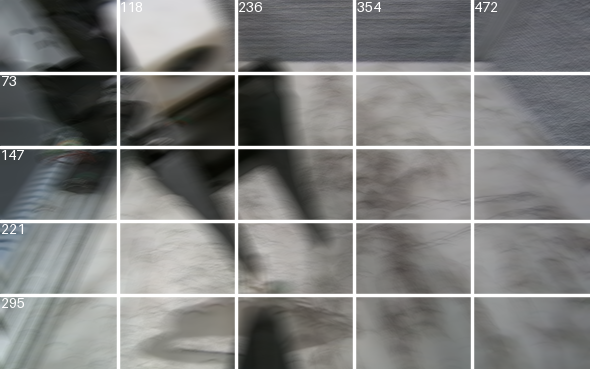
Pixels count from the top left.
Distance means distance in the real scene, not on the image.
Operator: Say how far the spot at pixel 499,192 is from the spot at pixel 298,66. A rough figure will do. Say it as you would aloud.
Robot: Seventeen inches
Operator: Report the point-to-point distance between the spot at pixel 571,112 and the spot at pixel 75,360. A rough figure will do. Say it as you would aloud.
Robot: Thirty-one inches
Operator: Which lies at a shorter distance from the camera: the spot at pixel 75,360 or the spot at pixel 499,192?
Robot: The spot at pixel 75,360
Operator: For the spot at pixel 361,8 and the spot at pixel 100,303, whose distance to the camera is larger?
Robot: The spot at pixel 361,8
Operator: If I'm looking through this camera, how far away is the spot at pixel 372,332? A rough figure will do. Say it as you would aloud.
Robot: Twelve inches
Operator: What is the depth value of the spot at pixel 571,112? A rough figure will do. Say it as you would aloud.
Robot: Nineteen inches
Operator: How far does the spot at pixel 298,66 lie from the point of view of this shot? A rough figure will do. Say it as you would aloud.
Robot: Twenty-three inches
